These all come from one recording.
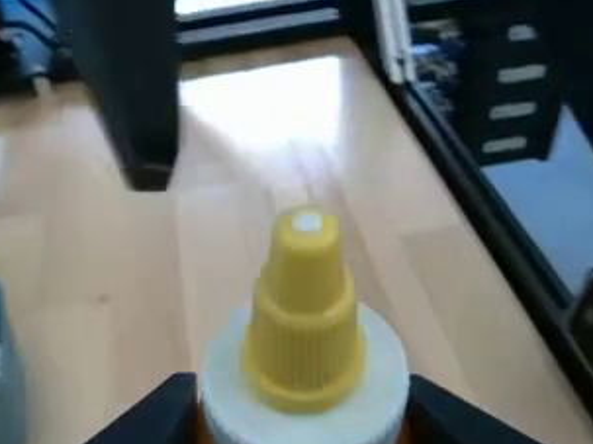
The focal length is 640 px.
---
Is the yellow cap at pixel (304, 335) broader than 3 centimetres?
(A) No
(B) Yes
(A)
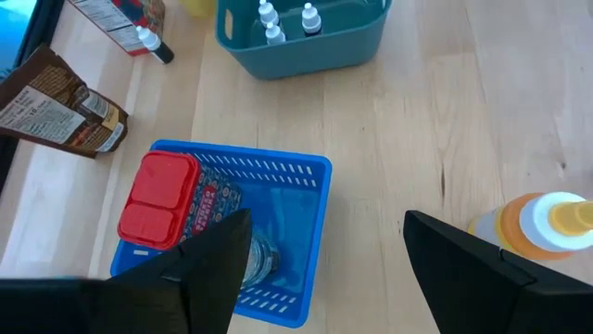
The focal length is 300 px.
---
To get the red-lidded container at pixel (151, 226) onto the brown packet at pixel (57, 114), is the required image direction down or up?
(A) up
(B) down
(A)
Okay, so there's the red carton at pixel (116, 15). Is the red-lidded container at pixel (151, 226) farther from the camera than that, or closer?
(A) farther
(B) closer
(B)
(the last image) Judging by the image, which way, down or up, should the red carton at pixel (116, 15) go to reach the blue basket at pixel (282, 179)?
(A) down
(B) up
(A)
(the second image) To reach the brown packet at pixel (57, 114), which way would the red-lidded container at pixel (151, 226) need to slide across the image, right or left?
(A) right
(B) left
(B)
